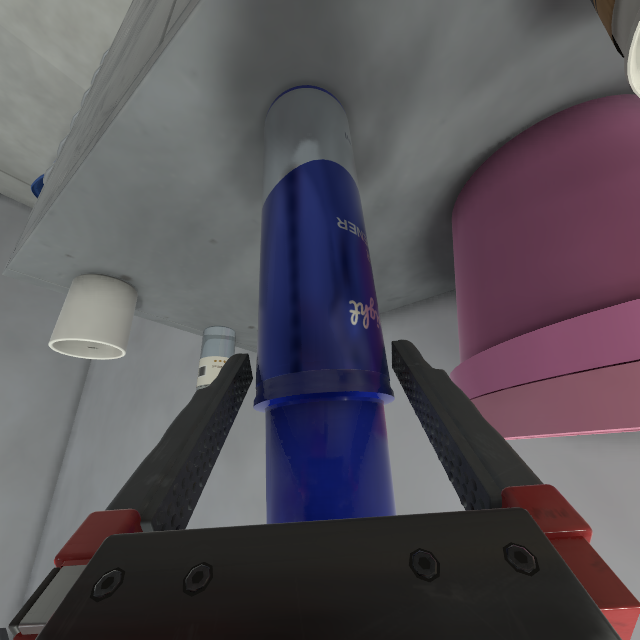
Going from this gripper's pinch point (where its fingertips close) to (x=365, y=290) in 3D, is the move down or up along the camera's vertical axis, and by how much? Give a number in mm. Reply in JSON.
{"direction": "up", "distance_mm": 38}

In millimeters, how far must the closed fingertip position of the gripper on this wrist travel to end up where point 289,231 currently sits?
73

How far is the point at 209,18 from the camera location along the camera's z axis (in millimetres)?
169

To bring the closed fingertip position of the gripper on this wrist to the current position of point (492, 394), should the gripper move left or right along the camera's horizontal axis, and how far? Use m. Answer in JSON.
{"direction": "right", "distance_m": 0.112}

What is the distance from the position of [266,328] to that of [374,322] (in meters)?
0.051

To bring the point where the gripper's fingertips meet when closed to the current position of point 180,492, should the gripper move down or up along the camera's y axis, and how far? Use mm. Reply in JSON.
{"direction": "down", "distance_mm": 27}

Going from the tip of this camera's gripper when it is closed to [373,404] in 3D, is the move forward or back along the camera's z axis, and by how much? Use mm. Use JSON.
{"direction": "back", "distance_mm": 43}

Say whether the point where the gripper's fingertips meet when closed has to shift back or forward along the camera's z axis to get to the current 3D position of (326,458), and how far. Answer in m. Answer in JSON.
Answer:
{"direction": "back", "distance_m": 0.059}

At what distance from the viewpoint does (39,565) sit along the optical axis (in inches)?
40.61

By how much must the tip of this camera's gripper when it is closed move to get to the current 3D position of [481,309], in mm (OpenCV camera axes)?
(124, -31, 57)

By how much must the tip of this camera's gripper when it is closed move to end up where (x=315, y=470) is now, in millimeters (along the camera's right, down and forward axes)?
(-2, 32, -61)

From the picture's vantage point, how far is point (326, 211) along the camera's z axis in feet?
0.499

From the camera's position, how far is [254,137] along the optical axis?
234 millimetres

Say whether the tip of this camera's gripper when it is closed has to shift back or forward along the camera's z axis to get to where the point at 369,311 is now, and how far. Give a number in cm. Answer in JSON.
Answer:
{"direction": "back", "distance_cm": 2.9}

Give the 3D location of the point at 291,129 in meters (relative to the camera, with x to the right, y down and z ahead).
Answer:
(-0.018, -0.120, 0.182)

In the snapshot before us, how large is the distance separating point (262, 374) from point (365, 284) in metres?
0.066

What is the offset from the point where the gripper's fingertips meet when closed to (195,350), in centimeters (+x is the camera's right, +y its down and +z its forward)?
(-38.1, 7.0, 71.8)

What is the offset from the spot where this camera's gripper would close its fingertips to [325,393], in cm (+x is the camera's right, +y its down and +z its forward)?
(0.2, 0.5, -5.4)

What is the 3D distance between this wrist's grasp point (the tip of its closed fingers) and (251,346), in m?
0.529

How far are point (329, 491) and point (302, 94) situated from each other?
0.766 ft
